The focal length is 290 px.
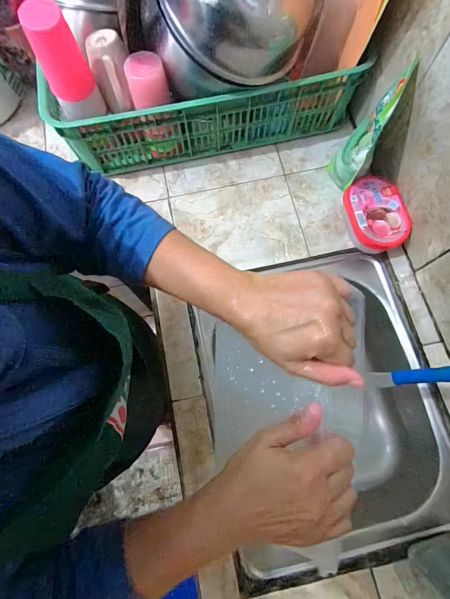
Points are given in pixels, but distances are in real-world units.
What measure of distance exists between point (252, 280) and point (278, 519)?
19.7 cm

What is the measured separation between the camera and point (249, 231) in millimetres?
582

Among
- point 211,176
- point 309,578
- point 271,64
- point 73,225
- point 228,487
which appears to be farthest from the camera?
point 211,176

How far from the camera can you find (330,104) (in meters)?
0.568

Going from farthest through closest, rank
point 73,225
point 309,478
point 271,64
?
point 271,64, point 73,225, point 309,478

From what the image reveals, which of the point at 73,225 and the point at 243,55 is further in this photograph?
the point at 243,55

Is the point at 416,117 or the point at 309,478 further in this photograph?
the point at 416,117

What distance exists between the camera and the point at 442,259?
0.471 meters

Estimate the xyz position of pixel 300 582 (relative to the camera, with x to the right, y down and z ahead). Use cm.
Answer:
(11.0, 41.4, 42.3)

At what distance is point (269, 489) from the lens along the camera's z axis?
0.233 meters

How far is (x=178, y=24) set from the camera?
444 mm

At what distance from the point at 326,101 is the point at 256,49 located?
18.2 cm

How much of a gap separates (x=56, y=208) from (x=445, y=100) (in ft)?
1.730

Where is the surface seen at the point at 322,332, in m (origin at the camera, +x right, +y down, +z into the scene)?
(0.076, 0.025, 0.225)

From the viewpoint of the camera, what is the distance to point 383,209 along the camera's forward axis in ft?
1.746

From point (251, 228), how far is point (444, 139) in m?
0.325

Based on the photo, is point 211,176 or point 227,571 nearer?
point 227,571

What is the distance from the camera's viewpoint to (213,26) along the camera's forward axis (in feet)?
1.434

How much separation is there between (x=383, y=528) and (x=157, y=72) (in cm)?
82.7

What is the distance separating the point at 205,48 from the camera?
1.518ft

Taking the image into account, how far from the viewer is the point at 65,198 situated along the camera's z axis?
0.872ft

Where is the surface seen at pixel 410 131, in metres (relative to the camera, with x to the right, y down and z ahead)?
(0.308, -0.280, 0.481)

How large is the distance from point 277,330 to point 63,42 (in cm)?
52.8
